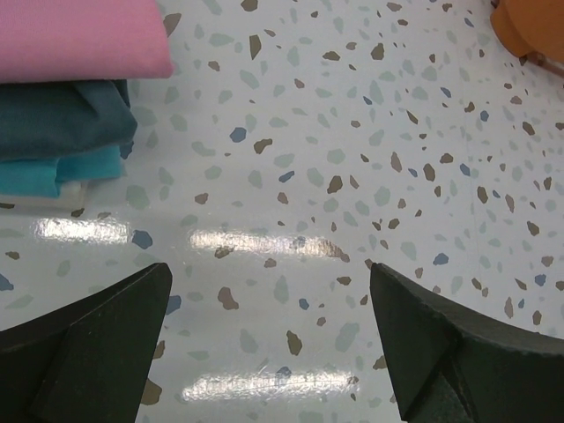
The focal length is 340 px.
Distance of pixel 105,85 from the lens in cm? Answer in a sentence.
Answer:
Relative to the camera, pixel 105,85 sits at a depth of 18.0 cm.
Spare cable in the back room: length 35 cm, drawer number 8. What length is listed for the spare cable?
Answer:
The spare cable is listed as 35 cm long.
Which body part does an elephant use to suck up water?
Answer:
Its trunk
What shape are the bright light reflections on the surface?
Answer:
They are long, narrow horizontal bars.
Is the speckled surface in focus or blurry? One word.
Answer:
Focus
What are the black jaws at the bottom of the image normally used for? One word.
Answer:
Gripping
